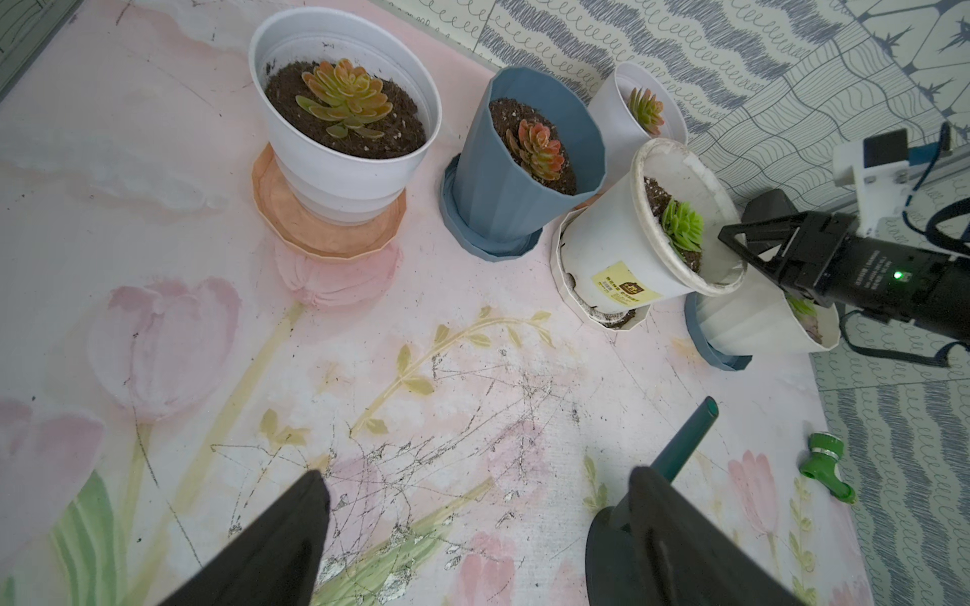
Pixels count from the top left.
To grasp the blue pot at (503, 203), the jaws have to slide right.
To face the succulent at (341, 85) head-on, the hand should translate 9.9 cm to the left and 10.4 cm up.
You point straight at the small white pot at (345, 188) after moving 9.8 cm to the left and 4.1 cm up.
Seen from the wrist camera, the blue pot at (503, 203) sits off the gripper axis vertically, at 1.6 cm up.
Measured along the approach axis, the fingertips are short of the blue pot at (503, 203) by 25.7 cm.
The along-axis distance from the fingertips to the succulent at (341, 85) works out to 22.4 cm.
